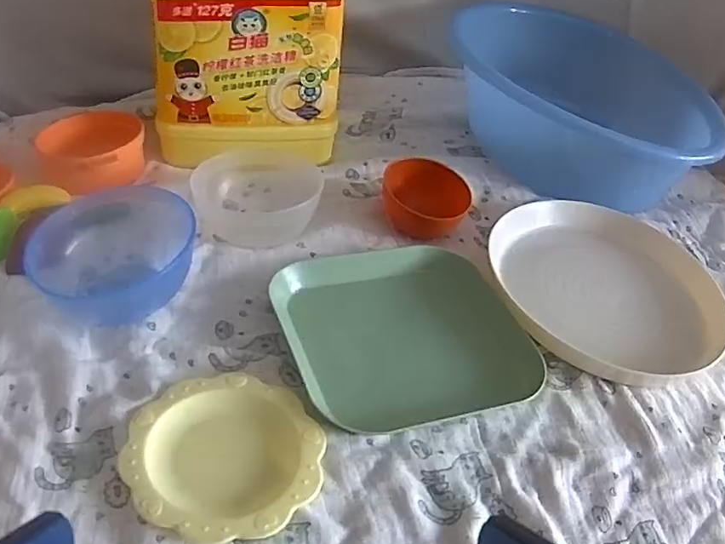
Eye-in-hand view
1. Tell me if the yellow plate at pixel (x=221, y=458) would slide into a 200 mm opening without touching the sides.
yes
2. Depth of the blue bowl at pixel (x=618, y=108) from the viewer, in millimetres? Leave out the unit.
553
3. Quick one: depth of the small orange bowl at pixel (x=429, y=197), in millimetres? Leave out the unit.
449
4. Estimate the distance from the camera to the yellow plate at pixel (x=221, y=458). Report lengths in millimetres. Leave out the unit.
305
